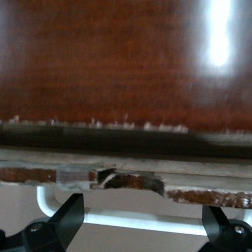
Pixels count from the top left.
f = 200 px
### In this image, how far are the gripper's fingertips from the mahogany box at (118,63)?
roughly 11.4 centimeters

